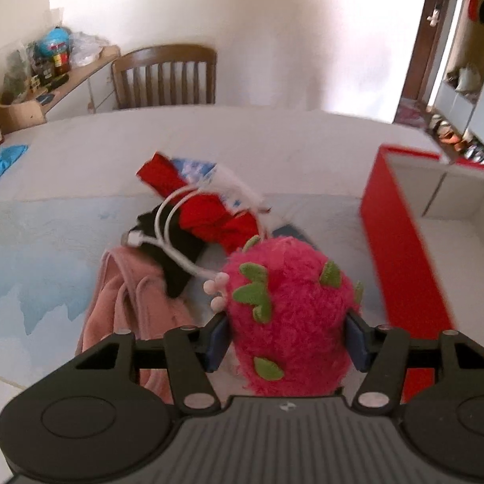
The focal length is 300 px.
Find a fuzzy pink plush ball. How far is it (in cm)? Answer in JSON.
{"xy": [295, 344], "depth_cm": 11.9}
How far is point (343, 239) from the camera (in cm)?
35.9
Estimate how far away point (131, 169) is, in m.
0.419
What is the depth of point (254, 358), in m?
0.124
